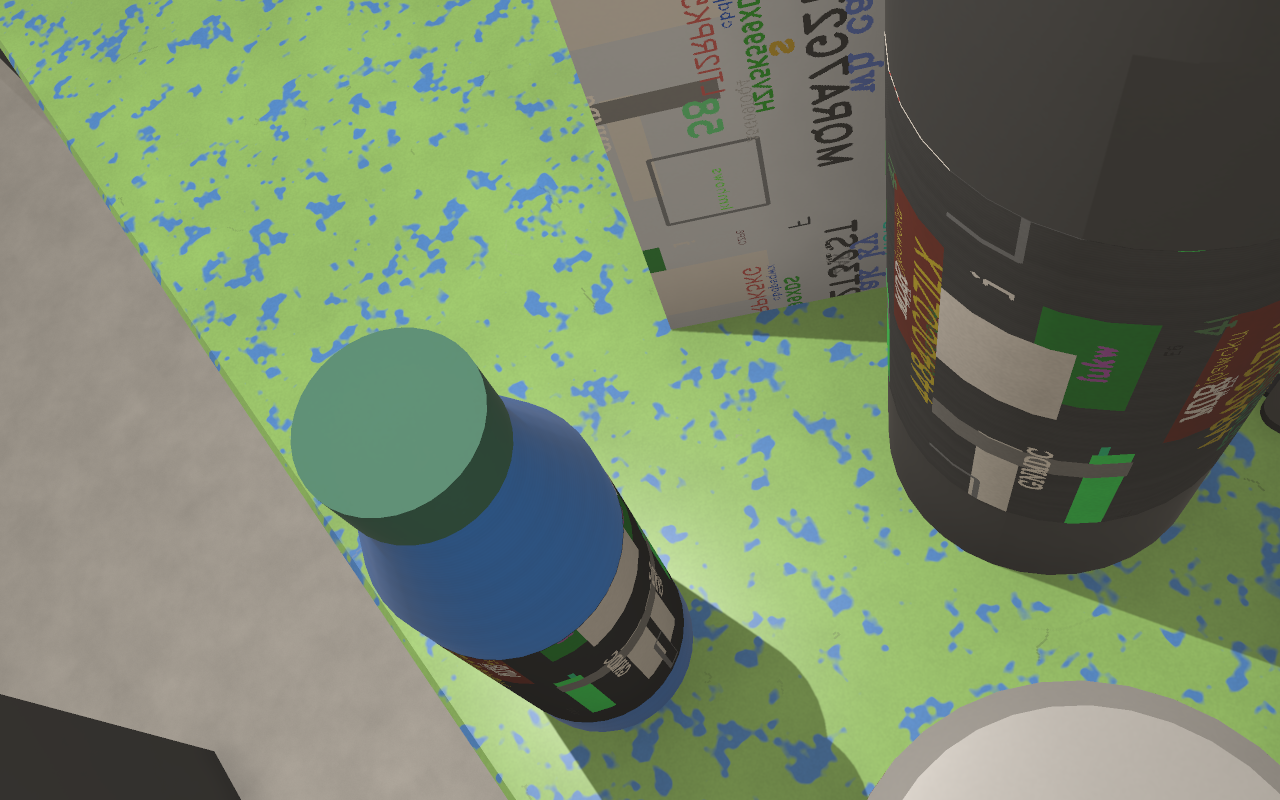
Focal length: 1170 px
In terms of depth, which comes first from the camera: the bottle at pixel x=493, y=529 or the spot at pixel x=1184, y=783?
The spot at pixel x=1184, y=783.
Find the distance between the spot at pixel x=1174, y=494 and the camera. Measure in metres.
Roughly 0.241 m.
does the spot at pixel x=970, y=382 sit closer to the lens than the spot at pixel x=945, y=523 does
Yes.
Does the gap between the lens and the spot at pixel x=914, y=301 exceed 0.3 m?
No.
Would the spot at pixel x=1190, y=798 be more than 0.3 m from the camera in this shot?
No.
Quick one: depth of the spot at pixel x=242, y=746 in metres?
Roughly 1.091 m.
